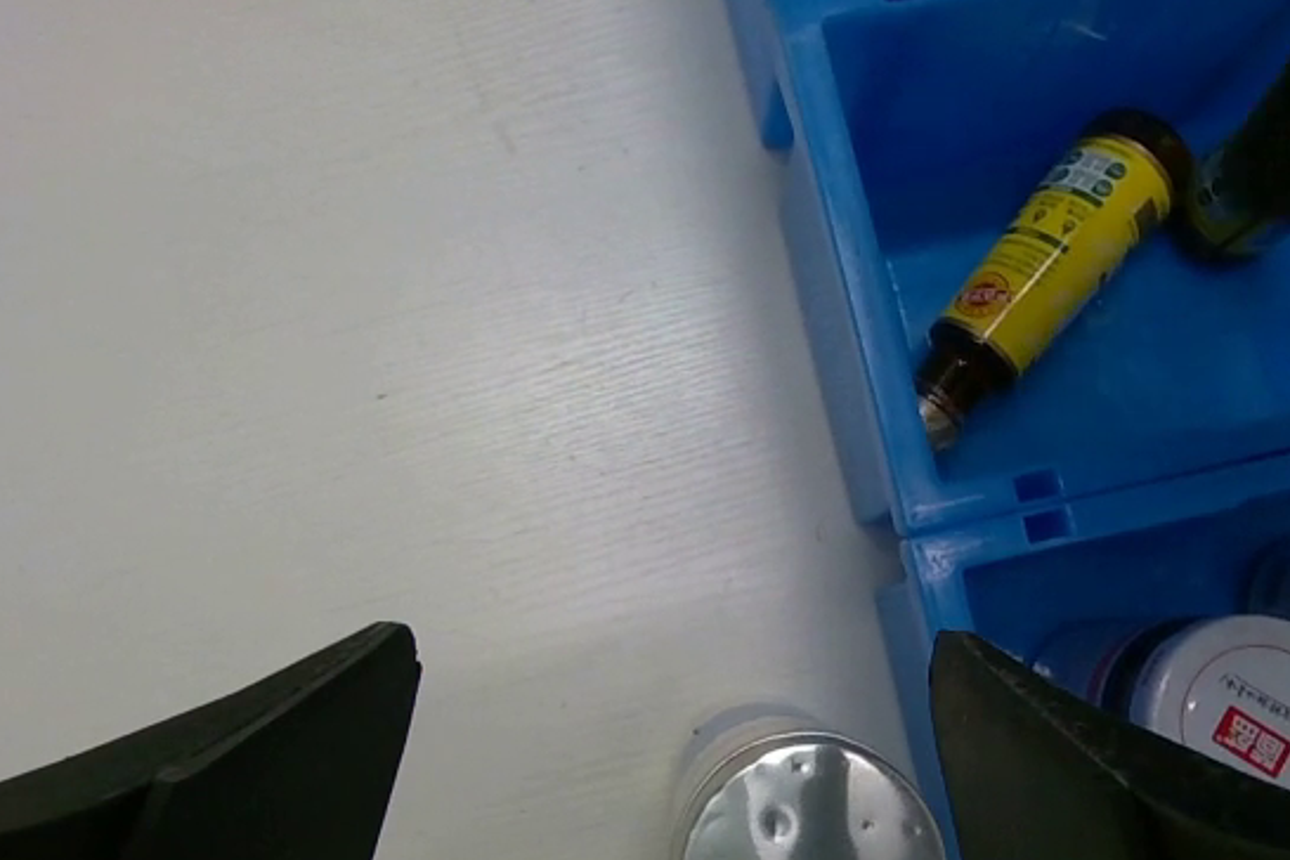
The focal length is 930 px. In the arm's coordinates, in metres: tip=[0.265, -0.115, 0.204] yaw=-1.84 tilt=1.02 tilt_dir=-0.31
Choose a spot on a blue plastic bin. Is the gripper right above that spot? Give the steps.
Blue plastic bin: pixel (924, 93)
Where the gripper would land: (656, 662)
Error right in the picture ≈ 0.083 m
Error up in the picture ≈ 0.179 m
Picture right, in the arm's axes = (cos(yaw), sin(yaw)) = (cos(-1.84), sin(-1.84)) = (-0.266, -0.964)
Picture up, in the arm's axes = (-sin(yaw), cos(yaw)) = (0.964, -0.266)
Move = error right * picture right + error up * picture up = 0.083 * (-0.266, -0.964) + 0.179 * (0.964, -0.266) = (0.150, -0.128) m
Goal = tip + move = (0.265, -0.115) + (0.150, -0.128) = (0.415, -0.243) m
Distance to move = sqrt(0.150^2 + (-0.128)^2) = 0.197 m
Lined up (within 0.02 m)? 0.197 >= 0.02, so no
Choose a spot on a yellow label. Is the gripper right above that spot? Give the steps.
Yellow label: pixel (1104, 194)
Where the gripper would land: (656, 662)
Error right in the picture ≈ 0.149 m
Error up in the picture ≈ 0.155 m
Picture right, in the arm's axes = (cos(yaw), sin(yaw)) = (cos(-1.84), sin(-1.84)) = (-0.266, -0.964)
Picture up, in the arm's axes = (-sin(yaw), cos(yaw)) = (0.964, -0.266)
Move = error right * picture right + error up * picture up = 0.149 * (-0.266, -0.964) + 0.155 * (0.964, -0.266) = (0.110, -0.185) m
Goal = tip + move = (0.265, -0.115) + (0.110, -0.185) = (0.375, -0.300) m
Distance to move = sqrt(0.110^2 + (-0.185)^2) = 0.215 m
Lined up (within 0.02 m)? 0.215 >= 0.02, so no
